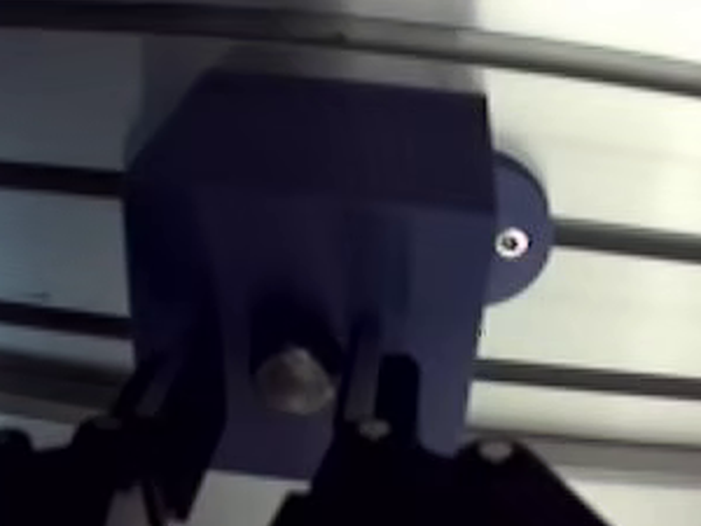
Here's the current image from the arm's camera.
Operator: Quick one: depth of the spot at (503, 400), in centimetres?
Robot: In this image, the depth of the spot at (503, 400) is roughly 27.6 cm.
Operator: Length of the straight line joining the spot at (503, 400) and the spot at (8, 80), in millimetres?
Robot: The straight-line distance between the spot at (503, 400) and the spot at (8, 80) is 178 mm.
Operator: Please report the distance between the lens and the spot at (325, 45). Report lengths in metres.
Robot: Measured from the camera, the spot at (325, 45) is 0.227 m away.
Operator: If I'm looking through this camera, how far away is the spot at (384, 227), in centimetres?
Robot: The spot at (384, 227) lies at roughly 17.1 cm from the camera.
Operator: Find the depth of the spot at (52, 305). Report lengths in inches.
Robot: The spot at (52, 305) sits 10.8 in from the camera.
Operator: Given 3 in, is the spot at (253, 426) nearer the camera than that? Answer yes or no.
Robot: No
